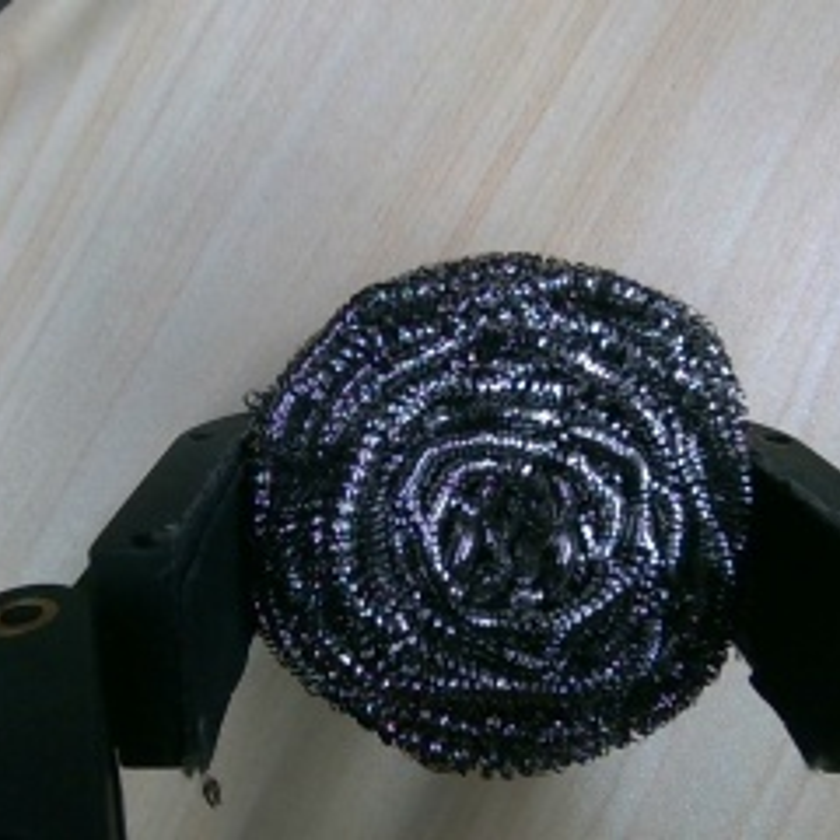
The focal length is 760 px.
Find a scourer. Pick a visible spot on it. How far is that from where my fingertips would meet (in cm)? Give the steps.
Where the fingertips would meet: pixel (478, 470), depth ≈ 11.4 cm
Scourer: pixel (498, 446), depth ≈ 8.1 cm
Forward = object depth − fingertip depth = 8.1 − 11.4 = -3.3 cm
Right of the fingertips ≈ 0.0 cm
Down from the fingertips ≈ -0.5 cm
Distance = √(forward² + right² + down²) = √((-3.3)² + 0.0² + (-0.5)²) = 3.3 cm
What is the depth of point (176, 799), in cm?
12.6
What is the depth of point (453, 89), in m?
0.135
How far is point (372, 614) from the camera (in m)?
0.083
